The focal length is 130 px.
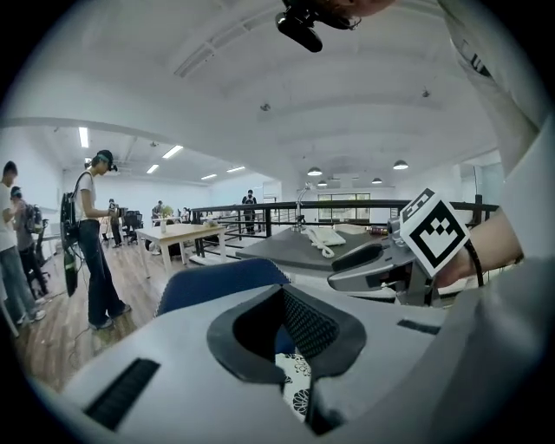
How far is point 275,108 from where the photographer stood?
2.882 m

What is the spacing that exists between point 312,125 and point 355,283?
15.444 ft

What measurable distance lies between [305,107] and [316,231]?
3.749m

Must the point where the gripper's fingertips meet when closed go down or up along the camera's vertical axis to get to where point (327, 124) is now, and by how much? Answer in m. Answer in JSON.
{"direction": "up", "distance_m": 3.087}

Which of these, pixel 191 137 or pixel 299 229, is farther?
pixel 191 137

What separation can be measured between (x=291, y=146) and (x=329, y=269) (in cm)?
544.0

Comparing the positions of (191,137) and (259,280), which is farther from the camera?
(191,137)

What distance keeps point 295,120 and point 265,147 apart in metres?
1.349

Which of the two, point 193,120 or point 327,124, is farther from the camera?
point 327,124

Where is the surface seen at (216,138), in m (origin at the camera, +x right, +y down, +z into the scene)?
(-1.338, -1.773, 2.384)

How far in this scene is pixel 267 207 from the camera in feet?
4.979

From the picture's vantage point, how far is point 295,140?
4.446 meters

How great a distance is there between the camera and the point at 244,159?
3.340m

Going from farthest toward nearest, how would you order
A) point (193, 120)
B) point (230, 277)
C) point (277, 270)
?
point (193, 120)
point (277, 270)
point (230, 277)

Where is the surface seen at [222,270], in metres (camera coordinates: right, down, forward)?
(-0.144, 0.129, 0.307)

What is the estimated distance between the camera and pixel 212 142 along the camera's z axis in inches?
91.03

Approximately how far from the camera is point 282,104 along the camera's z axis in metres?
2.726

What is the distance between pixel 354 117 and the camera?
115.17 inches

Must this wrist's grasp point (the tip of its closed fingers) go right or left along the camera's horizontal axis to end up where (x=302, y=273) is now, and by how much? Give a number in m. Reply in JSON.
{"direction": "right", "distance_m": 0.085}

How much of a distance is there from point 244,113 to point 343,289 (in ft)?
13.803

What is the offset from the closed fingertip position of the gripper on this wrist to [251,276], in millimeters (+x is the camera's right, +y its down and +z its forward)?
(-80, 97, 223)

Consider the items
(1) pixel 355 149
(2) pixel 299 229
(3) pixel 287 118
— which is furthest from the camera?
(1) pixel 355 149

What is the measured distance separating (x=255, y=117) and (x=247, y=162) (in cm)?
140.9

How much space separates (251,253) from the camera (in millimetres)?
577

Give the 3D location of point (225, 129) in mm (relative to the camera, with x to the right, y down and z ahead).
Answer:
(-1219, -2109, 2548)

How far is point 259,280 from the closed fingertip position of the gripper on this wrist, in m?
0.257

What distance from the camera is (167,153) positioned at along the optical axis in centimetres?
306.7
